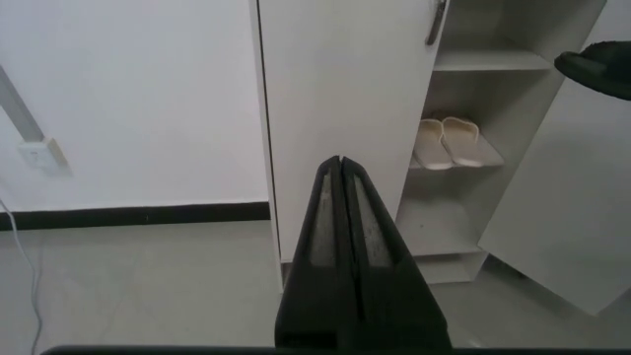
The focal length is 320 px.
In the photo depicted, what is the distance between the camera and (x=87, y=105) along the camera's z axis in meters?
0.68

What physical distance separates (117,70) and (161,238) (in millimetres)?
447

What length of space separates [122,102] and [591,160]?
0.87 metres

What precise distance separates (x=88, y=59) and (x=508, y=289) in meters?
1.07

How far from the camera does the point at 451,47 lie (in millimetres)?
558

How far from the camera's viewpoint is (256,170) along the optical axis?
829 millimetres

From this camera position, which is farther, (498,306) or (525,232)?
(498,306)

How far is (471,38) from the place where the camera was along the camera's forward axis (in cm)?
60.9

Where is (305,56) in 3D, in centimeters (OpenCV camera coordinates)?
(-1.2, -15.3, 39.2)

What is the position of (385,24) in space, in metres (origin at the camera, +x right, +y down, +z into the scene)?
(0.084, -0.188, 0.381)

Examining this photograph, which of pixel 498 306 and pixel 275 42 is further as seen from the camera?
pixel 498 306

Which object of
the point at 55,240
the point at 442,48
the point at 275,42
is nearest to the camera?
the point at 275,42

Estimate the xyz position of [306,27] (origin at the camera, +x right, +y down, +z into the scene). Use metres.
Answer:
(-0.010, -0.179, 0.371)

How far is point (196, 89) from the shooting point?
0.68 m

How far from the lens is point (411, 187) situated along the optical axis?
85.8 centimetres

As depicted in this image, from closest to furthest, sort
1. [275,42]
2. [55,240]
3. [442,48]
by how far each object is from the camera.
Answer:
[275,42] < [442,48] < [55,240]

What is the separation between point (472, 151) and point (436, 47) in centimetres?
29.9

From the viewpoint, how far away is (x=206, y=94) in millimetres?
687

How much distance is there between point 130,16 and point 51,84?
0.763ft

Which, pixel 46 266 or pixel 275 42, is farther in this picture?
pixel 46 266

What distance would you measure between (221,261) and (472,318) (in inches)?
24.56

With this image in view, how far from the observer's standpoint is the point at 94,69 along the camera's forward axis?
25.07 inches

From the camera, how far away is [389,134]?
19.16 inches
